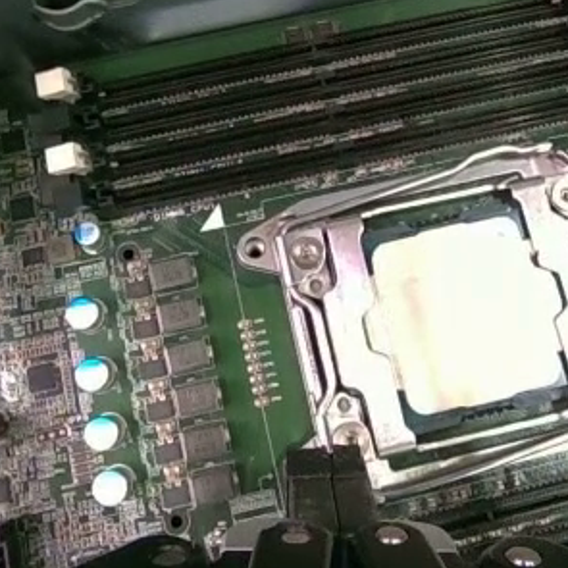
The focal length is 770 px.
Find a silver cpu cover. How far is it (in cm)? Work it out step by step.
Location: (447, 314)
Opposite edges: (415, 178), (509, 461)
Size in the image = √((509 - 415)² + (461 - 178)²) = 298 px
Actual size ≈ 7.3 cm
Distance from the camera = focal length · actual size / size in the image = 770 · 7.3 / 298 = 18.9 cm
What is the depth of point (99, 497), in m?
0.175
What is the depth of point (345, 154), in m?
0.203
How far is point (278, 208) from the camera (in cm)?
20.1
